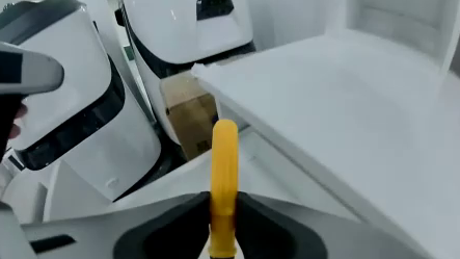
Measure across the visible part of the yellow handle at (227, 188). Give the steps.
Actual span ≈ 1.8 cm
Edges: (211, 188), (237, 189)
Span in pixels = √((237 - 211)² + (189 - 188)²) = 26 px
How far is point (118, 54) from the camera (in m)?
1.013
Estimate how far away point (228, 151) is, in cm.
10.9
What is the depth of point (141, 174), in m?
0.713
